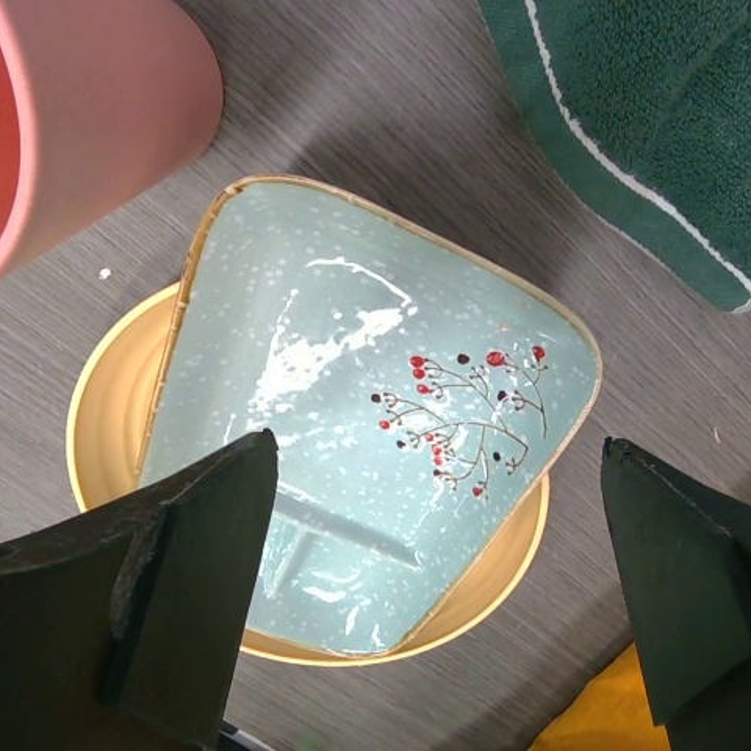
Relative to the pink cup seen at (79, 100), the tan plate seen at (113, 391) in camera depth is farther.
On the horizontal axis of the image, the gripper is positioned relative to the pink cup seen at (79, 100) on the right.
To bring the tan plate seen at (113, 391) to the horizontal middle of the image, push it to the right.
